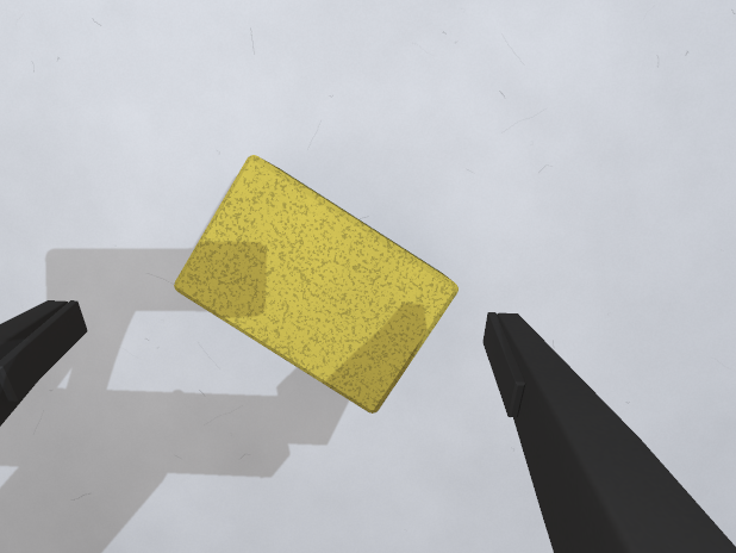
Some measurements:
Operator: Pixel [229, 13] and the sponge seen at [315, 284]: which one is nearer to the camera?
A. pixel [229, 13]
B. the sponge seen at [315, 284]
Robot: B.
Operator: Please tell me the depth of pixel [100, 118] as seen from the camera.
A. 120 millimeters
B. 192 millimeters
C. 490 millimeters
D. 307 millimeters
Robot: B.
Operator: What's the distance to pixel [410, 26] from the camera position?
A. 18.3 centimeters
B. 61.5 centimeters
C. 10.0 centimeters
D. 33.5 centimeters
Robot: A.
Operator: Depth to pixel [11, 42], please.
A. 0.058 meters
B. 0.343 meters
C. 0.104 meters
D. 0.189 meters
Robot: D.
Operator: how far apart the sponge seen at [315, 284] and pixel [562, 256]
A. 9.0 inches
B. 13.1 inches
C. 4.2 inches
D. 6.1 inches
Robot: C.
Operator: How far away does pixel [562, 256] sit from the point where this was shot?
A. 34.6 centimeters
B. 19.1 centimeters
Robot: B.
